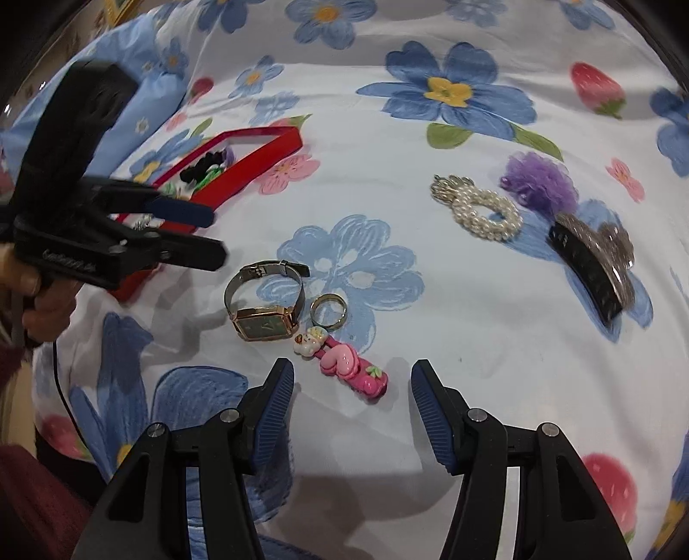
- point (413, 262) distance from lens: 0.171 metres
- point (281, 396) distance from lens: 0.099 metres
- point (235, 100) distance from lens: 0.427 metres
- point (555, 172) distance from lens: 0.171 metres
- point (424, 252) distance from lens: 0.174 metres
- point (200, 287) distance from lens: 0.192 metres
